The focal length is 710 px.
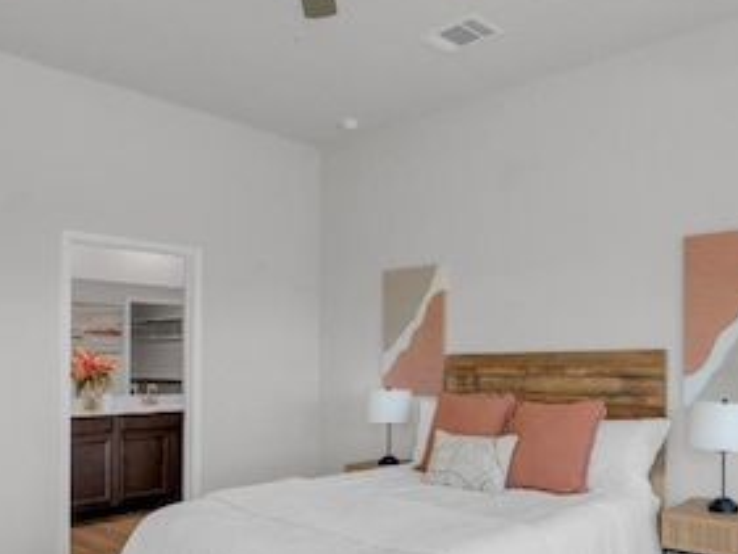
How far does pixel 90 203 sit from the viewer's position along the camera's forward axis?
4.94m

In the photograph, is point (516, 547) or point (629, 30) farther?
point (629, 30)

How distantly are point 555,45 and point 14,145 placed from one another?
3.20m

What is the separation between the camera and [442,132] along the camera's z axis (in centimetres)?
514

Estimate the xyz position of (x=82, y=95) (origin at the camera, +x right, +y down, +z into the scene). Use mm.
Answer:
(-1719, -1092, 4949)

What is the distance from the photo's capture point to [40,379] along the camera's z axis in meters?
4.63

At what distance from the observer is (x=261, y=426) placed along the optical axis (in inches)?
221

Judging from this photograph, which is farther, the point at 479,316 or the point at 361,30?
the point at 479,316

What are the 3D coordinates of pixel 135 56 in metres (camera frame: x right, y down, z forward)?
(-1.29, -1.24, 4.56)

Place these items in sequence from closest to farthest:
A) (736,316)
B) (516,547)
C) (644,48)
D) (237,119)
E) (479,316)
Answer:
1. (516,547)
2. (736,316)
3. (644,48)
4. (479,316)
5. (237,119)

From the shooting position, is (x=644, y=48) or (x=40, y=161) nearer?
(x=644, y=48)

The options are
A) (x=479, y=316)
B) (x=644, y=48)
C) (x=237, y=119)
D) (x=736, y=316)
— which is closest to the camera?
(x=736, y=316)

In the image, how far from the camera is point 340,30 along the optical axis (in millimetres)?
4012

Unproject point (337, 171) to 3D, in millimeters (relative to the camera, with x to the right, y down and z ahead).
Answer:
(-199, -821, 6006)

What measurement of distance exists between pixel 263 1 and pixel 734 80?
2389 mm

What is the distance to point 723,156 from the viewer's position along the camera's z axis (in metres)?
3.54

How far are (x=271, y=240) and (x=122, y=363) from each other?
274 centimetres

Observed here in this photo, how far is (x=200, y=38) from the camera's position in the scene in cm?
424

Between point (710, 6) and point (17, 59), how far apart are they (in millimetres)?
3907

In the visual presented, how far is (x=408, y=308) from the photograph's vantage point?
17.2 feet

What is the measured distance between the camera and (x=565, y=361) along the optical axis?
161 inches

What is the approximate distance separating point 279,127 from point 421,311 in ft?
5.88

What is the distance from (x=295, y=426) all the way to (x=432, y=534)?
3281 millimetres
